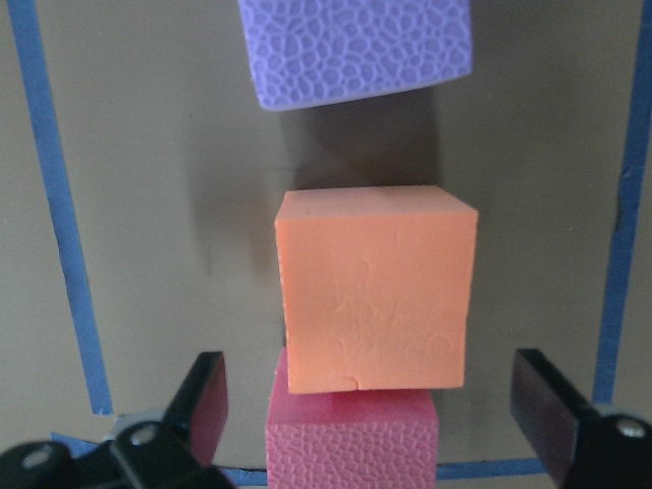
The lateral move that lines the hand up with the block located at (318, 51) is 0.6 in left.
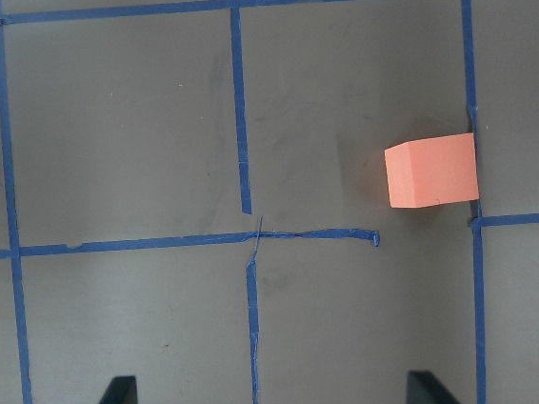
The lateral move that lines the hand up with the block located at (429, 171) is 6.3 in right.
